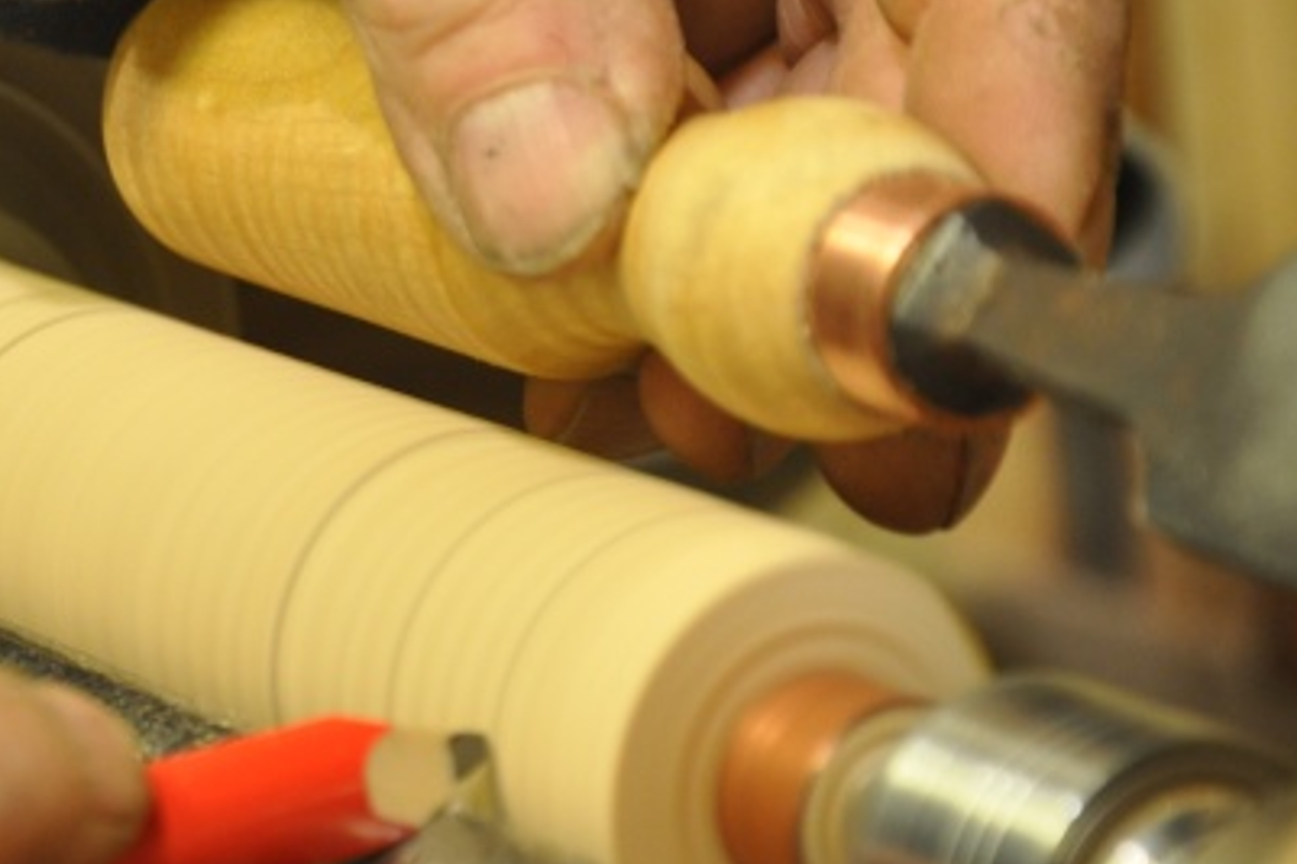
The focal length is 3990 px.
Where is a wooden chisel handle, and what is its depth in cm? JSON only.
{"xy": [370, 244], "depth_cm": 41.9}
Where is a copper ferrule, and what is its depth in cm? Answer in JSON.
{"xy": [874, 283], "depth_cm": 34.9}
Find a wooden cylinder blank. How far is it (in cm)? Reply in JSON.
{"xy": [331, 564], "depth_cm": 38.6}
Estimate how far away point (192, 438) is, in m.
0.409
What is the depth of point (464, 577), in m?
0.376
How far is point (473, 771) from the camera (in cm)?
36.2
